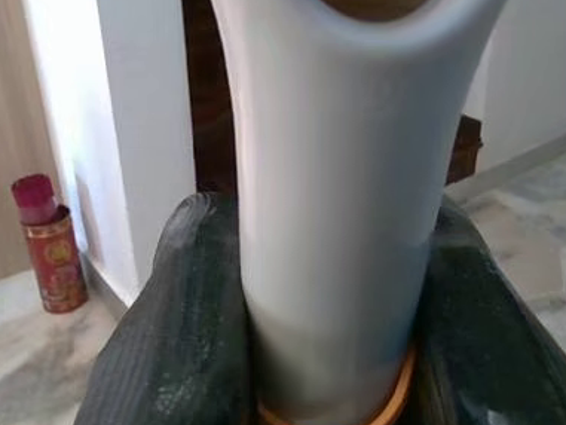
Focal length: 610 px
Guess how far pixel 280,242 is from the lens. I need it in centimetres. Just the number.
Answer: 5.9
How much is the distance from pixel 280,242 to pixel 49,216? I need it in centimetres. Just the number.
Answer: 130.0
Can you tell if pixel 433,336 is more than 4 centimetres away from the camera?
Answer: yes
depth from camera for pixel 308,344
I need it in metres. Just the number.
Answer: 0.064
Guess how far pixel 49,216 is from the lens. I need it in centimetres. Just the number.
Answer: 126.2
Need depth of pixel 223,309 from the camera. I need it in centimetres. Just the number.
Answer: 6.5
